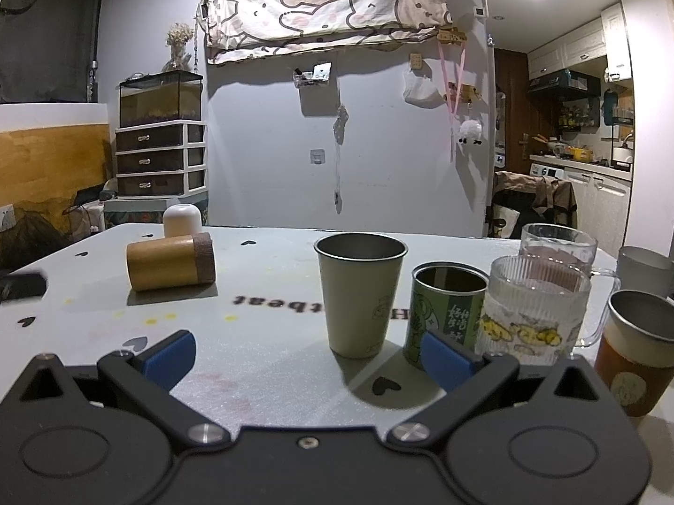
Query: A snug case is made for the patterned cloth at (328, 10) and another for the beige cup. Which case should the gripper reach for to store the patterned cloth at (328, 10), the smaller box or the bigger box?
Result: the bigger box
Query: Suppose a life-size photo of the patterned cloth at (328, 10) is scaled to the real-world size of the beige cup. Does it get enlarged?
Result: no
